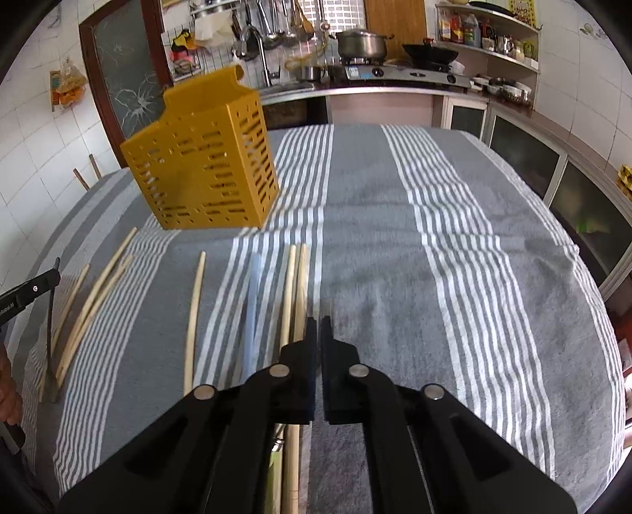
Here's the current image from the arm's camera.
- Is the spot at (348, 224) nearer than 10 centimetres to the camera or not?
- Nope
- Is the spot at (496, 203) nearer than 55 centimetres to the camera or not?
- Yep
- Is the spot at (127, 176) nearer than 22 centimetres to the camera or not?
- Nope
